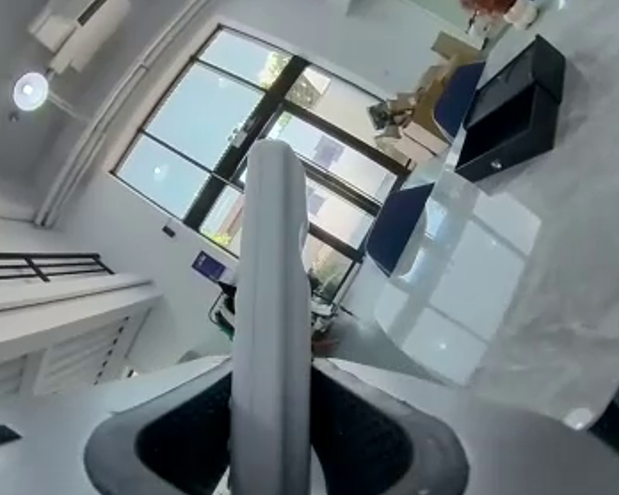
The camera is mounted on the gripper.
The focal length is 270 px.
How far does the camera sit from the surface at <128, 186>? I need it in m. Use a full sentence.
The range from the camera to the surface at <128, 186> is 3.78 m.

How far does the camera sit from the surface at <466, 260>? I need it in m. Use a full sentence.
The range from the camera to the surface at <466, 260> is 0.47 m.

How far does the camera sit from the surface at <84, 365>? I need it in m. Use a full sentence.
The range from the camera to the surface at <84, 365> is 2.88 m.

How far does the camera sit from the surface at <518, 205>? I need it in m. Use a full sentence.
The range from the camera to the surface at <518, 205> is 0.39 m.

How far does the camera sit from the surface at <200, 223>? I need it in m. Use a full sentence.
The range from the camera to the surface at <200, 223> is 4.04 m.

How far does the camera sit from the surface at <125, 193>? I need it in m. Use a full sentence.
The range from the camera to the surface at <125, 193> is 3.75 m.

